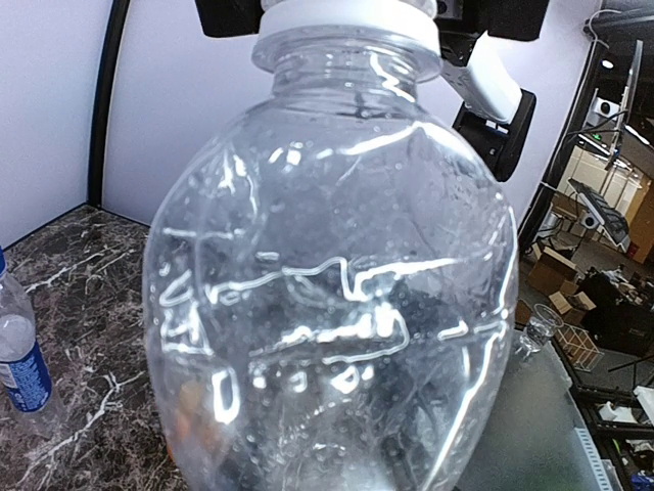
The spot at 452,113 has a depth from the camera of 62 centimetres.
In this photo, of the spot at 61,465 and the spot at 72,226, the more distant one is the spot at 72,226.
The spot at 65,14 and the spot at 452,113 are 79 centimetres apart.
The spot at 65,14 sits 45 centimetres from the camera.
